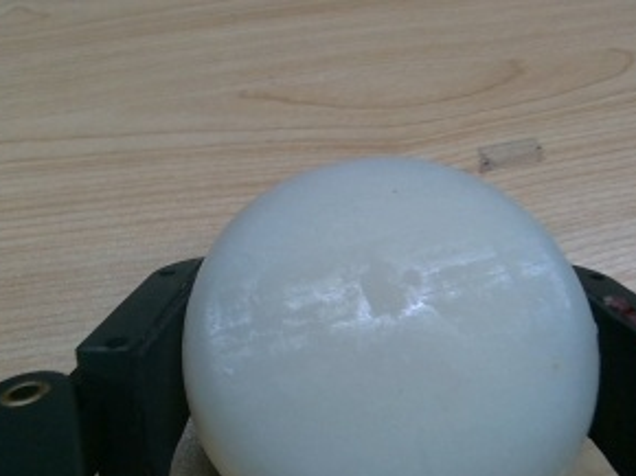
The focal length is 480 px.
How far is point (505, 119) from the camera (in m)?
0.153
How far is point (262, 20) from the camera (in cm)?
17.6
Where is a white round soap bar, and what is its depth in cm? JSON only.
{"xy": [393, 345], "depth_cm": 6.7}
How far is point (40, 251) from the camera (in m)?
0.129
